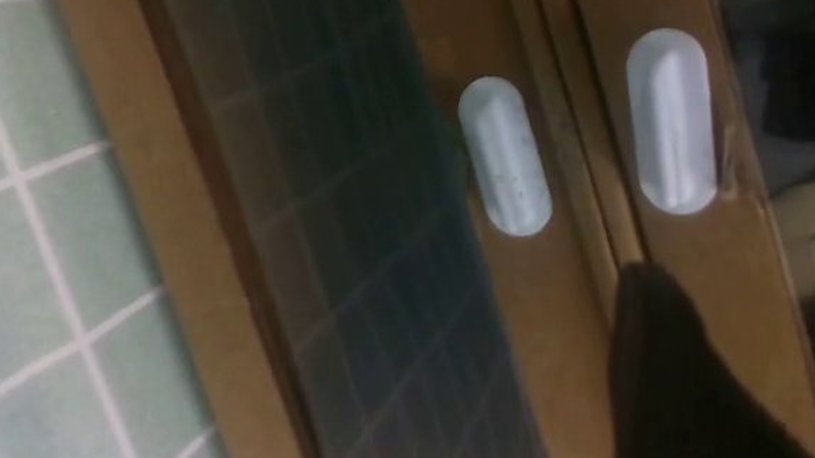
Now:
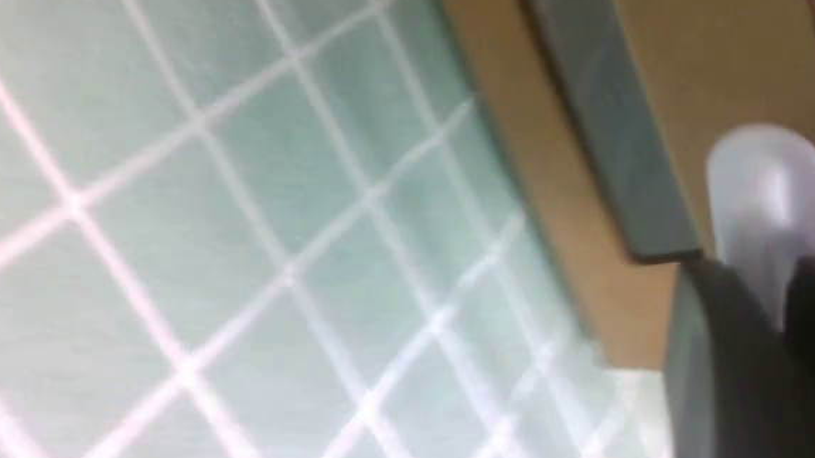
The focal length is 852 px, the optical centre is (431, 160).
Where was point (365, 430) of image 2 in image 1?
out of view
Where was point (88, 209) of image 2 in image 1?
out of view
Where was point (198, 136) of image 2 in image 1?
out of view
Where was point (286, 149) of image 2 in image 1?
out of view
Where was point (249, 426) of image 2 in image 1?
out of view
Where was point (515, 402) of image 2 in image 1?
out of view
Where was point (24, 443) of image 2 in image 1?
out of view
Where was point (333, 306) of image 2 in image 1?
out of view
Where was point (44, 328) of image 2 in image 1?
out of view
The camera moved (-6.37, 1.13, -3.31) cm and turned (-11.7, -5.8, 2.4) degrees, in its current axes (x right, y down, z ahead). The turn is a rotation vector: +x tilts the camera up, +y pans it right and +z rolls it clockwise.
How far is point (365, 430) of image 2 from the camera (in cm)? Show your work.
Same point in image 1: out of view, so can't triangulate
Depth by eye ≈ 26.0 cm
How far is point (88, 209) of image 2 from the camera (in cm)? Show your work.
Same point in image 1: out of view, so can't triangulate
Depth by eye ≈ 20.4 cm
